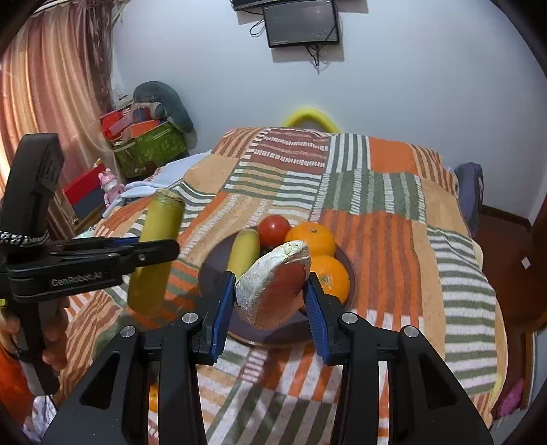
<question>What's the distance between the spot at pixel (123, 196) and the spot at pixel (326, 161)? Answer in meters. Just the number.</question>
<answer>0.648</answer>
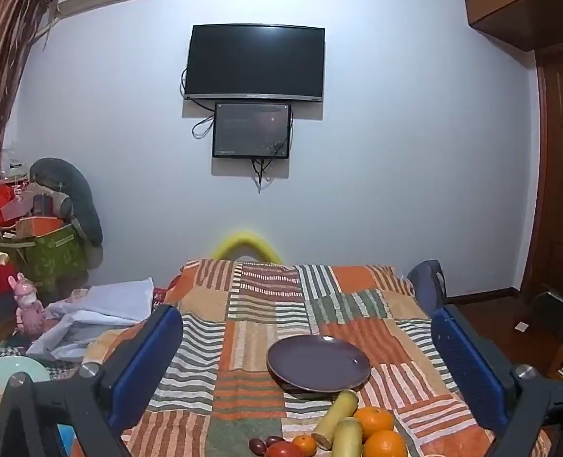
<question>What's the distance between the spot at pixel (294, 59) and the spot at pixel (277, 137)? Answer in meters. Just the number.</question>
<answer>0.438</answer>
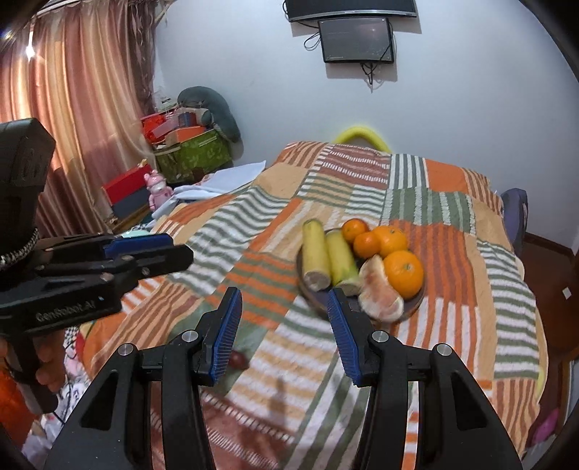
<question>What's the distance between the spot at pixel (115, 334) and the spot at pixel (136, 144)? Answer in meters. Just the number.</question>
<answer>1.638</answer>
